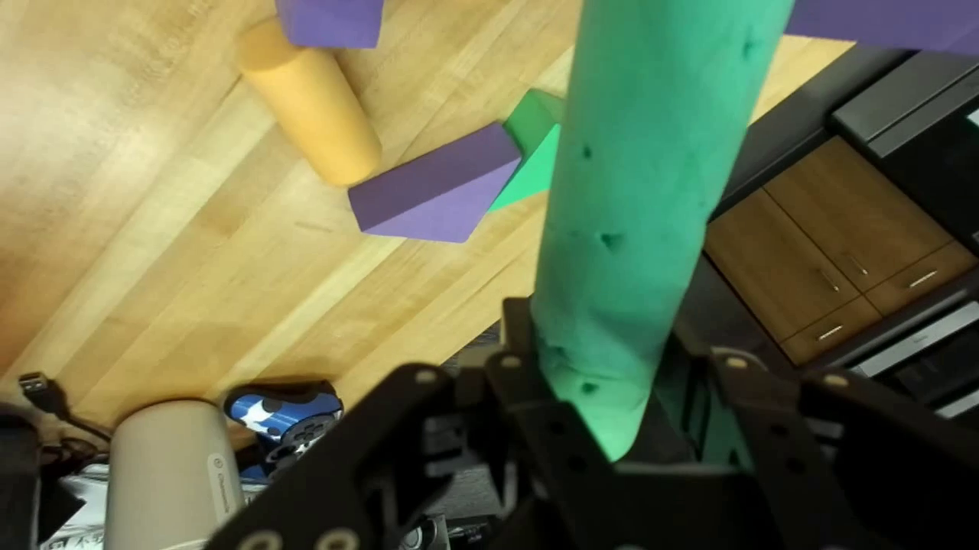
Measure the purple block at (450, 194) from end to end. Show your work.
True size ~ 9.6 cm
Endpoints: (367, 232), (517, 165)
Size in pixels = sqrt((517 - 367)**2 + (232 - 165)**2) = 164 px
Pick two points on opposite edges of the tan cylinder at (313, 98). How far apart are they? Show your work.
True size ~ 3.7 cm
Endpoints: (280, 123), (344, 76)
Size in pixels = sqrt((344 - 280)**2 + (123 - 76)**2) = 79 px
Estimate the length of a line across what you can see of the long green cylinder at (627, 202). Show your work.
True size ~ 3.4 cm
Endpoints: (553, 175), (704, 230)
Size in pixels = sqrt((704 - 553)**2 + (230 - 175)**2) = 161 px
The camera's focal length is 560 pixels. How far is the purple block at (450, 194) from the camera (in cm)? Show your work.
Distance from the camera = focal length * true size / size in pixels = 560 * 9.6 / 164 = 32.8 cm
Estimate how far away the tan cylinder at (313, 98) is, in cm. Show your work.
Distance from the camera = focal length * true size / size in pixels = 560 * 3.7 / 79 = 26.2 cm
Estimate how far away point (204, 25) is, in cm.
23.7
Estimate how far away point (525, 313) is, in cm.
15.2
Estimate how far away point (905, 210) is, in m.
2.060
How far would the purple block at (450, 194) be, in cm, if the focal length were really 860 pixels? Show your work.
Distance from the camera = focal length * true size / size in pixels = 860 * 9.6 / 164 = 50.3 cm
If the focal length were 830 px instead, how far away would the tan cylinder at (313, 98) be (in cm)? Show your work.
Distance from the camera = focal length * true size / size in pixels = 830 * 3.7 / 79 = 38.9 cm
